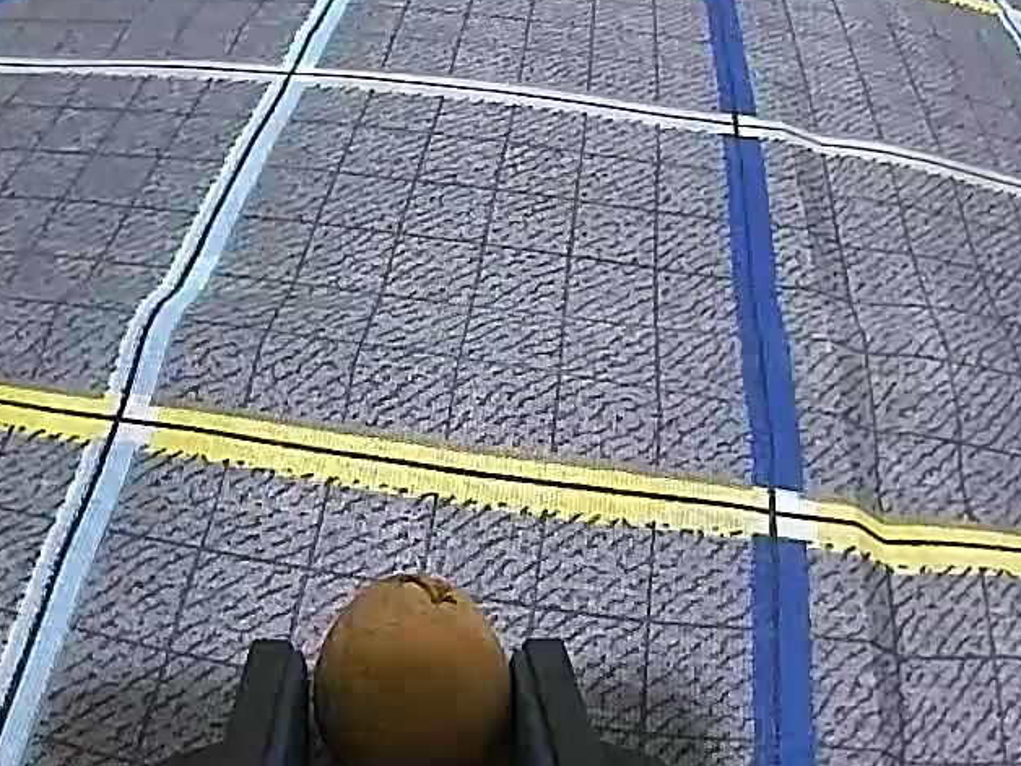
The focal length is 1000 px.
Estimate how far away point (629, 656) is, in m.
0.131
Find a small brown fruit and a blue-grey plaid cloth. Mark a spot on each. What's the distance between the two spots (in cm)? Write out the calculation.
Small brown fruit: pixel (410, 685), depth ≈ 10.8 cm
Blue-grey plaid cloth: pixel (569, 226), depth ≈ 18.8 cm
Difference in the image plane ≈ 7.4 cm
Depth difference = 18.8 - 10.8 = 8.0 cm
Total distance = sqrt(difference in the image plane^2 + depth difference^2) = sqrt(7.4^2 + 8.0^2) = 10.9 cm
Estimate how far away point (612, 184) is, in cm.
19.6
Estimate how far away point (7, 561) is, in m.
0.142
